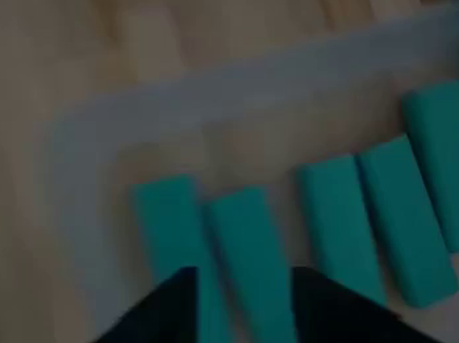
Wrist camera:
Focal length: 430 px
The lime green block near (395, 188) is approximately 0.9 inches in width.
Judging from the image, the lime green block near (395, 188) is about 2.8 inches long.
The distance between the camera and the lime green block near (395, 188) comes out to 6.9 inches.
